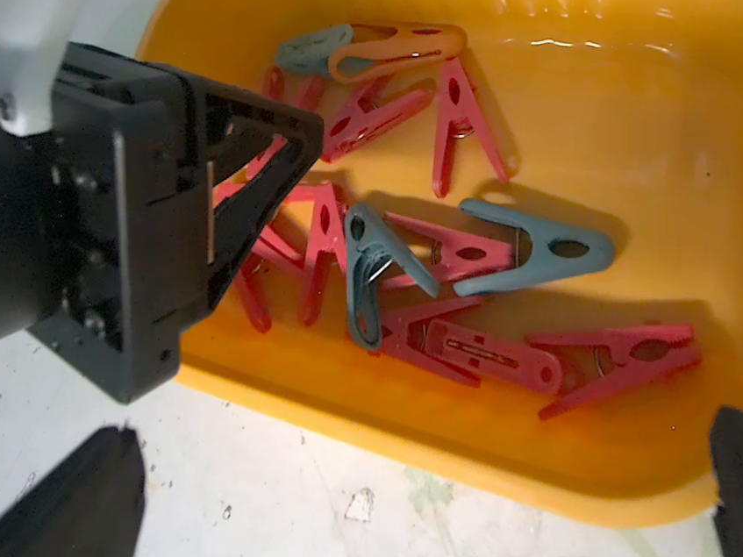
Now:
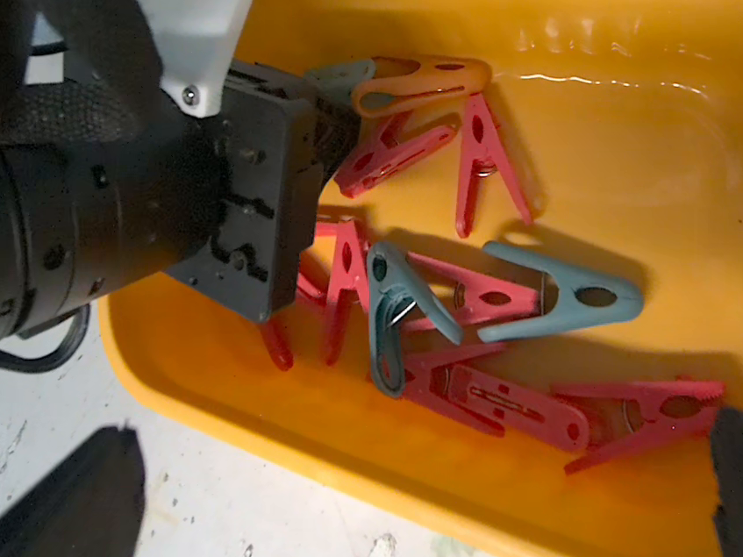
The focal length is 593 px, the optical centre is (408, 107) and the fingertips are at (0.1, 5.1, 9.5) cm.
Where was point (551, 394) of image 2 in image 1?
[525, 342]
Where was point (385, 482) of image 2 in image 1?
[367, 424]
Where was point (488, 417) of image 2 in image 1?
[464, 367]
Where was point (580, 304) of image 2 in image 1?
[553, 256]
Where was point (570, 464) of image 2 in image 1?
[544, 410]
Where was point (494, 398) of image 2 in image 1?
[470, 349]
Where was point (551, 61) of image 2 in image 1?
[526, 25]
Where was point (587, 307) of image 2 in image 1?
[560, 258]
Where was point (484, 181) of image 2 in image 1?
[460, 142]
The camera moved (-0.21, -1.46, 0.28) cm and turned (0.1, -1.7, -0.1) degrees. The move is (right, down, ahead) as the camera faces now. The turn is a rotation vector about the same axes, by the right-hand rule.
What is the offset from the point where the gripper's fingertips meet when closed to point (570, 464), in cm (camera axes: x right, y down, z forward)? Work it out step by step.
Match in image 1: (544, 410)
Lens distortion: small
With the camera's turn undone = (544, 410) rotated by (-0.1, 1.7, 0.1) degrees = (562, 414)
Disparity in y = 414 - 464 = -50 px
Pixels from centre = 414 - 107 = 307 px
Depth = (focal length * move down - pixels from centre * move ahead) / disparity = (593 * (-1.46) - 307 * 0.28) / (-50) = (-865.78 - 85.96) / (-50) = -951.74 / (-50) = 19.0 cm
Right of the camera ≈ 5.2 cm
Down from the camera ≈ 10.7 cm
Offset = (right, down, depth) - fingertips = (5.2, 10.7, 19.0) - (0.1, 5.1, 9.5) = (5.1, 5.6, 9.5) cm
Between the fingers? no
